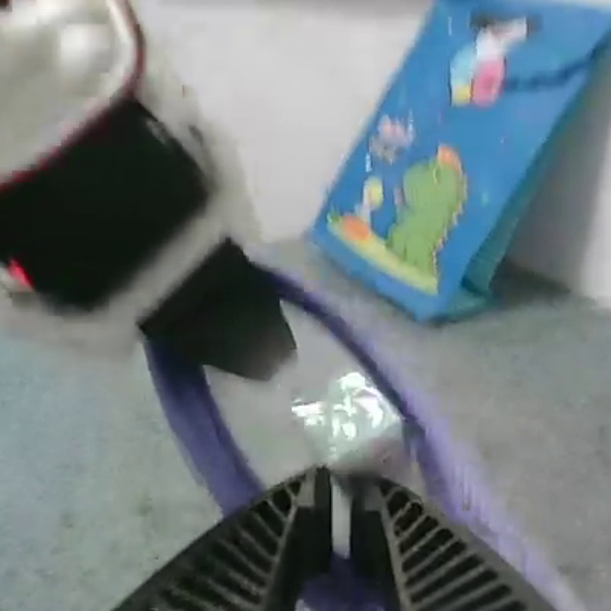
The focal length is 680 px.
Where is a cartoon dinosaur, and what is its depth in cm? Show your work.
Location: (435, 189)
Endpoints: (408, 265), (448, 147)
Apparent size = √((448 − 408)² + (265 − 147)²) = 125 px
Physical size ≈ 9.8 cm
Distance from the camera = focal length × physical size / apparent size = 680 × 9.8 / 125 = 53.3 cm
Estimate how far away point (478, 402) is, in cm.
43.5
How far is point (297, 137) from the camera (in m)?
0.879
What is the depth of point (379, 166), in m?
0.592
